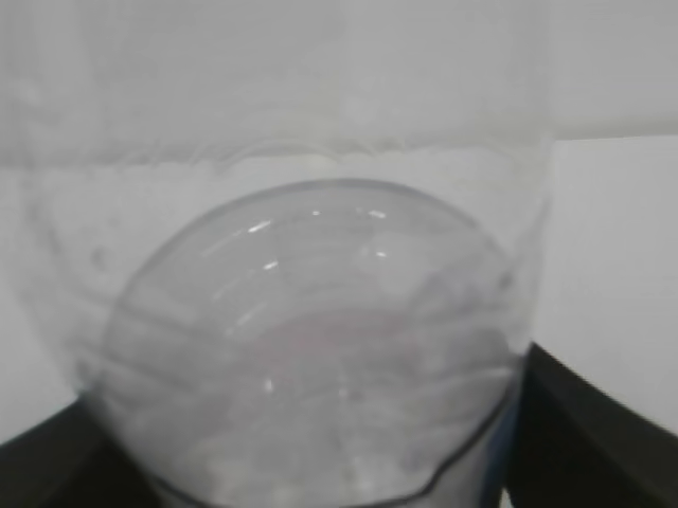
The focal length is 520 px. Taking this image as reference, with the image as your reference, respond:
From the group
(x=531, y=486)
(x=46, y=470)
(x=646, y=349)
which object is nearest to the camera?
(x=46, y=470)

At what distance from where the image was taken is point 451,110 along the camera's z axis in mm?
342

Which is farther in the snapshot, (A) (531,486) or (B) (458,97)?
(B) (458,97)

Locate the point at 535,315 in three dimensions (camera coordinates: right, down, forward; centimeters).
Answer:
(8.4, 3.5, 22.6)

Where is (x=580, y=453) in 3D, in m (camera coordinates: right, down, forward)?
(0.035, 0.032, 0.076)

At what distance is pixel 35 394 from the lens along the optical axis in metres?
0.23

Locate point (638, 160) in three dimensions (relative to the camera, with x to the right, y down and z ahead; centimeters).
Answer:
(17.6, -4.4, 31.1)

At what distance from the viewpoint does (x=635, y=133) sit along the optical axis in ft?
1.16

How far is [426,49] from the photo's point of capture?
0.32 metres

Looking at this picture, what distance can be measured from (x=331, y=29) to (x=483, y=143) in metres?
0.12

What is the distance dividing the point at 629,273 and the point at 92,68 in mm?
332

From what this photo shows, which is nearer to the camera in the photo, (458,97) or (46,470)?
(46,470)

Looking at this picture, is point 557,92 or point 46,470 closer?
point 46,470

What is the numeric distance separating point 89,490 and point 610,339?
7.96 inches

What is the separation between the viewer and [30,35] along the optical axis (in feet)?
1.09

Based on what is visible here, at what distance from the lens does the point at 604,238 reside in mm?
260

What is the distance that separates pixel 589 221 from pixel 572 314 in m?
0.07

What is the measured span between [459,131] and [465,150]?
0.02 metres

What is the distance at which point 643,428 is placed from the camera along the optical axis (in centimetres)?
7.6

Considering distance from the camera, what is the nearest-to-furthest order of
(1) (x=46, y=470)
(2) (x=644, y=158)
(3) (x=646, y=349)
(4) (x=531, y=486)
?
1. (1) (x=46, y=470)
2. (4) (x=531, y=486)
3. (3) (x=646, y=349)
4. (2) (x=644, y=158)

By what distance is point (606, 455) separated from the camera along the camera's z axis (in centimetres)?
7.0

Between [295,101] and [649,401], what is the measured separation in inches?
9.98

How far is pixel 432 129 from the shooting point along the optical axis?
0.35m
